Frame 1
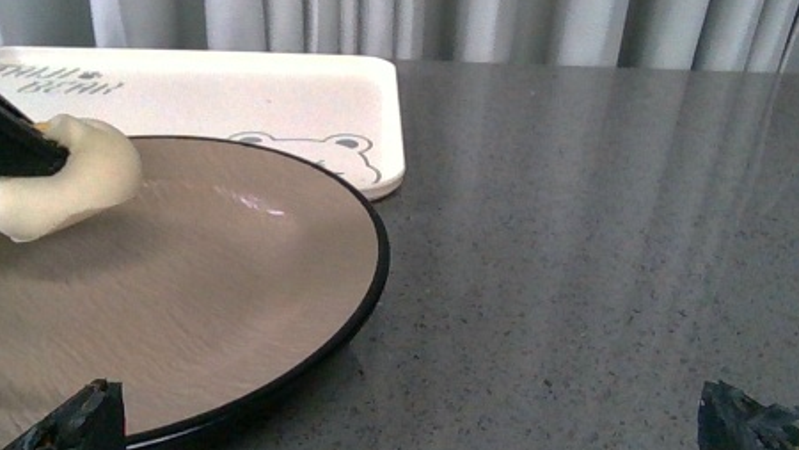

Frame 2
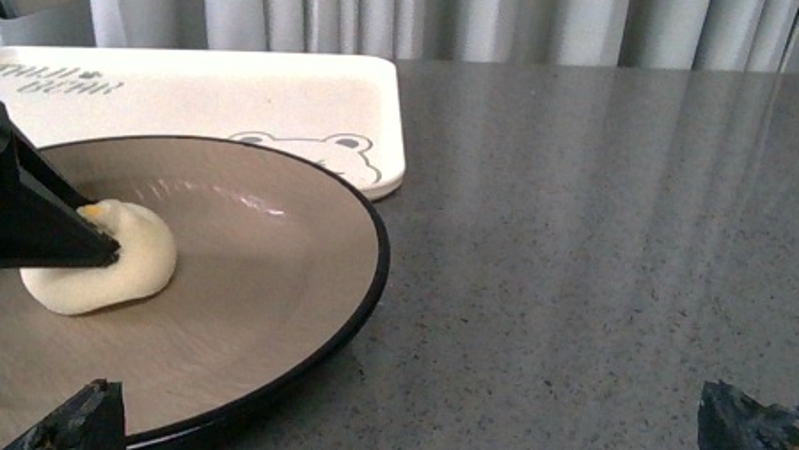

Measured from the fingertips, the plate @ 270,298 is 20.2 cm away.
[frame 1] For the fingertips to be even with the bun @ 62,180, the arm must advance 18.4 cm.
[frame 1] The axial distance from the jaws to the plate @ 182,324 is 16.0 cm.
